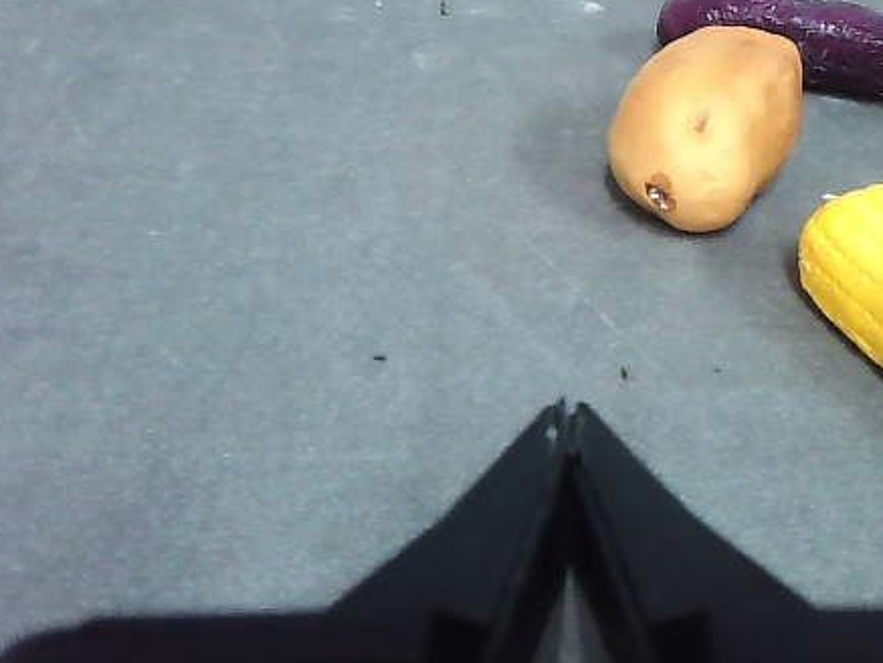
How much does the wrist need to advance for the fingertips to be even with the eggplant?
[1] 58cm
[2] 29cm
2

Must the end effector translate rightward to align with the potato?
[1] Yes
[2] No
1

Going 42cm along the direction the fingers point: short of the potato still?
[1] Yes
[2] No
2

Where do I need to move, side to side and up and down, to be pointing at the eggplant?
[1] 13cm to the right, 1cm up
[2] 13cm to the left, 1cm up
1

